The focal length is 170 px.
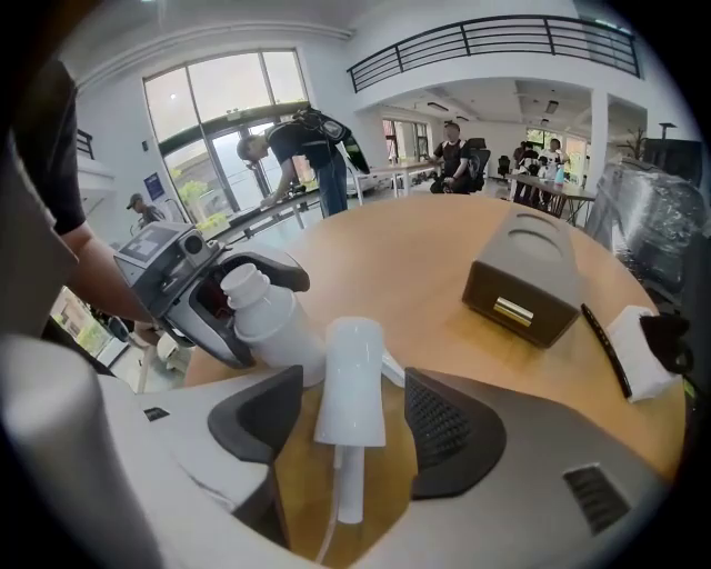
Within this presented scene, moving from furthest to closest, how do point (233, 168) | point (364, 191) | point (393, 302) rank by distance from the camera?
point (364, 191) → point (233, 168) → point (393, 302)

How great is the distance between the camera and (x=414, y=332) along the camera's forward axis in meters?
0.212

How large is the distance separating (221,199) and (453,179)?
16.962 feet

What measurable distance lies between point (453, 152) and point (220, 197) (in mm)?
5196

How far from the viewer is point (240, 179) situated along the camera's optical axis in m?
3.487

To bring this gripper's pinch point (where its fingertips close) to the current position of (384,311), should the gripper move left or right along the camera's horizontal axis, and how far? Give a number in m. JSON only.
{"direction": "right", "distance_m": 0.052}

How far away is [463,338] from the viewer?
0.186m

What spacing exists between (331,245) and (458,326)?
388 mm

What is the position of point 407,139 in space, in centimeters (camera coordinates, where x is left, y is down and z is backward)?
(-235.4, -656.0, -608.5)

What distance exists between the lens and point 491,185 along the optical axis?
18.975ft

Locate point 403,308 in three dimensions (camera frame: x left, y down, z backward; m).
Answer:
(-0.074, 0.039, -0.249)

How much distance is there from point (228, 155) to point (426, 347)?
215.12 inches

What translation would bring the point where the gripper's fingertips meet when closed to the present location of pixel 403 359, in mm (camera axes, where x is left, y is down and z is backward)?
(-65, 40, -82)

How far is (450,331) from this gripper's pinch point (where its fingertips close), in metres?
0.161

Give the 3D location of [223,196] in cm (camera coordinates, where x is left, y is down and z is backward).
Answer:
(339.1, -223.6, -336.3)

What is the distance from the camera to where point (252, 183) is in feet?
12.324

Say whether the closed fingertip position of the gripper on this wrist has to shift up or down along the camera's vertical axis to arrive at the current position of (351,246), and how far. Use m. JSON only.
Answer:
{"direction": "up", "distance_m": 0.153}

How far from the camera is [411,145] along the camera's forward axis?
639.2 centimetres

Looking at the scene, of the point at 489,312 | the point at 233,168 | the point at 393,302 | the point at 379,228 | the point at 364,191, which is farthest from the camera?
the point at 364,191

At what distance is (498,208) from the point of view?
48.4 centimetres

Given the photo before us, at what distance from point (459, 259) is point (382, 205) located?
50.5cm

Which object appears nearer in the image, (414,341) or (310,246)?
(414,341)

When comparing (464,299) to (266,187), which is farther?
(266,187)

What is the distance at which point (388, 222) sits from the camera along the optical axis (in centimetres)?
52.6

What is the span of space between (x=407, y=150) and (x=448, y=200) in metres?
8.401

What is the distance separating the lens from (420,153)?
6.918 meters
